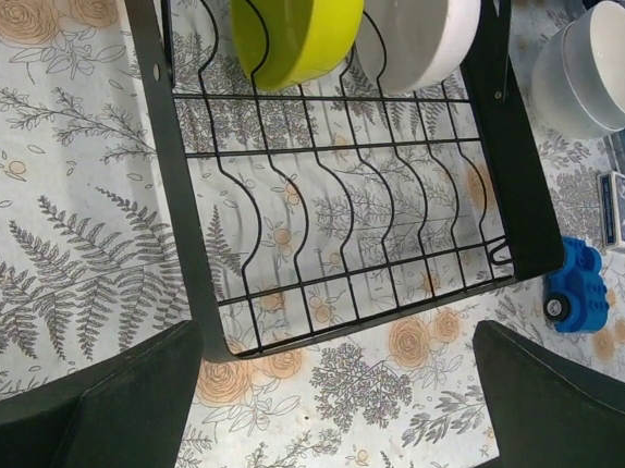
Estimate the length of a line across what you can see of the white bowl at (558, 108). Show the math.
Actual span ≈ 9.7 cm
Opposite edges: (542, 50), (585, 137)
Span in the image = √((585 − 542)² + (137 − 50)²) = 97 px
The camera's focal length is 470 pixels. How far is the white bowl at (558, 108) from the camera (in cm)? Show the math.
Distance from the camera = focal length × actual span / span in the image = 470 × 9.7 / 97 = 47.0 cm
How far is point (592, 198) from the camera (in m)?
0.535
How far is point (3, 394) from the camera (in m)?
0.230
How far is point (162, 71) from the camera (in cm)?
23.1
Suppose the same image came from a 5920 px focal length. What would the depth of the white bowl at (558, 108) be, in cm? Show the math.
Distance from the camera = focal length × actual span / span in the image = 5920 × 9.7 / 97 = 592.0 cm
